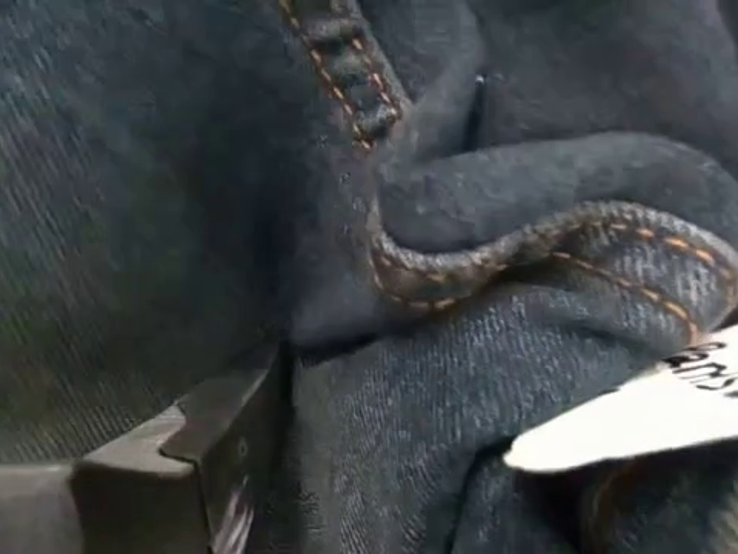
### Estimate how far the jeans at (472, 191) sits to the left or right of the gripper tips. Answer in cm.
1.3 centimeters right, roughly.

